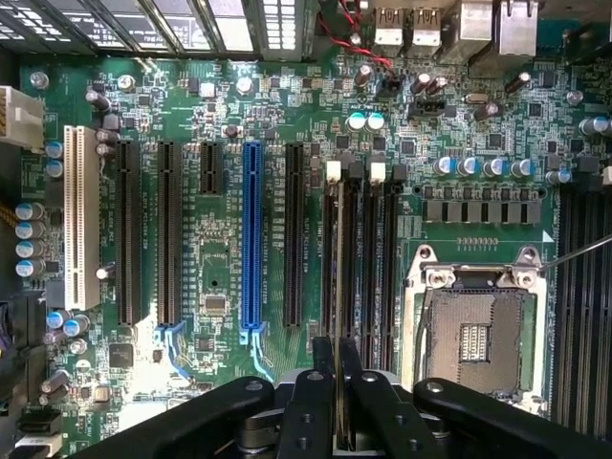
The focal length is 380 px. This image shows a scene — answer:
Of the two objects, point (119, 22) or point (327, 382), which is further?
point (119, 22)

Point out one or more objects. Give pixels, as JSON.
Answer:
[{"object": "thin green ram stick", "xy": [339, 286]}]

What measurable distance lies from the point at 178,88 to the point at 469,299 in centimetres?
18.3

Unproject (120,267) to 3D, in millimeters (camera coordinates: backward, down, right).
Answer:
(-179, 16, -88)

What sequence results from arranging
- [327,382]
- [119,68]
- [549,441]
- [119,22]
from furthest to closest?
[119,68]
[119,22]
[327,382]
[549,441]

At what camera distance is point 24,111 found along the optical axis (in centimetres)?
16.7

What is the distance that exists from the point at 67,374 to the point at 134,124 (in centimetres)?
13.1

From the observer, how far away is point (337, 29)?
6.94 inches

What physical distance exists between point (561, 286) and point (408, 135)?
115 mm

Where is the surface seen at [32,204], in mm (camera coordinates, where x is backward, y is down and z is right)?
(-180, -14, -132)

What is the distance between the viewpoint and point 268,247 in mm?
192

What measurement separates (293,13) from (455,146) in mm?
104

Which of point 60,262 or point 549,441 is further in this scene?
point 60,262

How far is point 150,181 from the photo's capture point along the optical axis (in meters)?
0.19

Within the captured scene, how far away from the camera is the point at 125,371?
191mm

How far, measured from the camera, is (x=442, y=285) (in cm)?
19.0

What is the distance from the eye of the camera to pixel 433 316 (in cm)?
19.4

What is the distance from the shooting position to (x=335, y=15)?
169 mm
